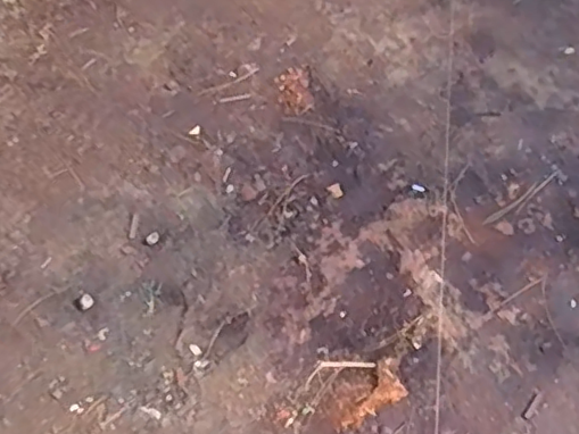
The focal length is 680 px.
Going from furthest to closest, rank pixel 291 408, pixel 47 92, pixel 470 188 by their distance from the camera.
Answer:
pixel 47 92, pixel 470 188, pixel 291 408

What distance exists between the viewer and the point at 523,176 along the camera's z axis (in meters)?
1.516

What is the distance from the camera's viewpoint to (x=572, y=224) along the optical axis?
1.459m

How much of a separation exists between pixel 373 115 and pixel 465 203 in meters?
0.315

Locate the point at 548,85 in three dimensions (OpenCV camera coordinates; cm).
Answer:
(62.9, -32.0, 161.2)

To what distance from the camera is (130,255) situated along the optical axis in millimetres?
1477

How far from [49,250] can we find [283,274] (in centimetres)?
48.2

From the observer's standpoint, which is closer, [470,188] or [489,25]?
[470,188]

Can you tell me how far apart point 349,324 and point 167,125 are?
638mm

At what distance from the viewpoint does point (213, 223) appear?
1511 millimetres

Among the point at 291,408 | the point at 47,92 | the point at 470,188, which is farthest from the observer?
the point at 47,92

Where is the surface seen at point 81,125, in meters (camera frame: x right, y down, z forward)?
(-0.464, -0.205, 1.626)

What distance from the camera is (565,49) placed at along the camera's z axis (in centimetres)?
167.3

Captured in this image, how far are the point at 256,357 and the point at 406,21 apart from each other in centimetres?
92.6

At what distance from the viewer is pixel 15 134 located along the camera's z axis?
1610 millimetres

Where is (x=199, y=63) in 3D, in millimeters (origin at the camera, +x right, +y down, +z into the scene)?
(-212, -371, 1714)

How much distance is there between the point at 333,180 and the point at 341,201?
5.9 cm

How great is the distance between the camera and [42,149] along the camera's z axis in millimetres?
1598

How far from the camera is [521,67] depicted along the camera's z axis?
64.66 inches

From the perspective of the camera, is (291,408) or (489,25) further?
(489,25)

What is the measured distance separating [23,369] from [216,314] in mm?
371

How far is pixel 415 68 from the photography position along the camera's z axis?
166.8cm

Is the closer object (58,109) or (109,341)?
(109,341)
